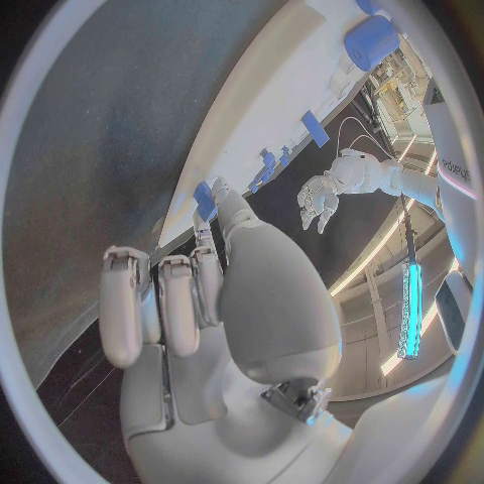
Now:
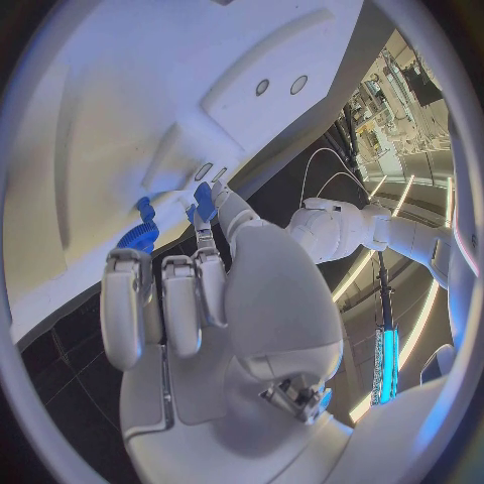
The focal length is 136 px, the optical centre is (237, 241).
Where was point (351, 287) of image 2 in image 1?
[383, 251]
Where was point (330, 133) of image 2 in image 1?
[355, 101]
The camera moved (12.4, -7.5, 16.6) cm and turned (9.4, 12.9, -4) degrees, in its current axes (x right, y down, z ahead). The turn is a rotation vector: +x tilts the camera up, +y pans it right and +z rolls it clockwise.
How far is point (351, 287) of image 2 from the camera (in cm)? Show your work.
Same point in image 1: (383, 251)
Lens distortion: too large to triangulate
Depth ≈ 230.5 cm
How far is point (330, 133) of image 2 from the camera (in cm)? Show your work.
Same point in image 1: (355, 101)
Lens distortion: too large to triangulate
Depth ≈ 51.1 cm
